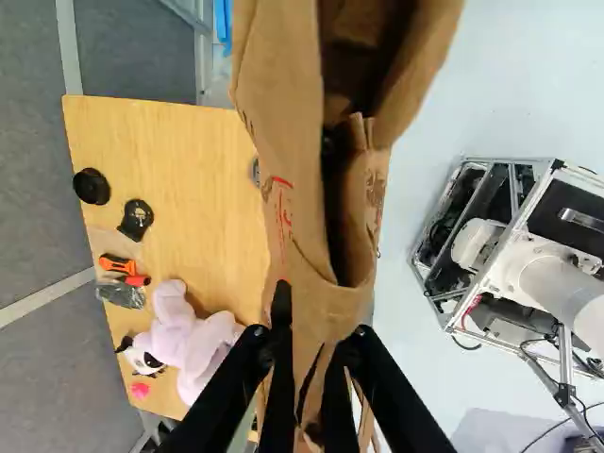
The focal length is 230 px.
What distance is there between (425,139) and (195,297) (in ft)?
3.697

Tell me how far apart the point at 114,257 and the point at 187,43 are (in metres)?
0.901

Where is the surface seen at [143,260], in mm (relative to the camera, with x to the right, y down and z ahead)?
(-450, 66, 605)

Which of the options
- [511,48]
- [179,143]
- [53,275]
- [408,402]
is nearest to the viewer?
[408,402]

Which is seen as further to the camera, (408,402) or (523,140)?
(523,140)

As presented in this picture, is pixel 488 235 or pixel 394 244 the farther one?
pixel 394 244

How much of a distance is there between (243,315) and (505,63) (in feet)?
4.587

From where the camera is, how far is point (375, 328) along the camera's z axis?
1360 millimetres

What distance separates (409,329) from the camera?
1323 millimetres

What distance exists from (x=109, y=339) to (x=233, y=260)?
2.029 ft

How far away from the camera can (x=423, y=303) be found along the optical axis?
126.1cm

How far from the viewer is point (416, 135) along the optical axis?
3.398ft

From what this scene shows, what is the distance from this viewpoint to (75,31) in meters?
0.519

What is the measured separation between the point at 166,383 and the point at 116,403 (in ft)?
1.011

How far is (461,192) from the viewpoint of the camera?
3.181ft

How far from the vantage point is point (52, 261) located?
563mm

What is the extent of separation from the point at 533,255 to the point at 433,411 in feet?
4.735

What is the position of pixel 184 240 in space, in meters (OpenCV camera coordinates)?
(-0.318, 0.012, 0.567)

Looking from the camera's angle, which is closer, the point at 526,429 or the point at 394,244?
the point at 394,244

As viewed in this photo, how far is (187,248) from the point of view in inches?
22.62

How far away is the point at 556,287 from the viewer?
0.492 m

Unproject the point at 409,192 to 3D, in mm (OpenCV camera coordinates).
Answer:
(489, -211, 1114)

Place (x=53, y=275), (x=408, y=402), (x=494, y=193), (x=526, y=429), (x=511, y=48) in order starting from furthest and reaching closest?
(x=526, y=429), (x=511, y=48), (x=494, y=193), (x=53, y=275), (x=408, y=402)
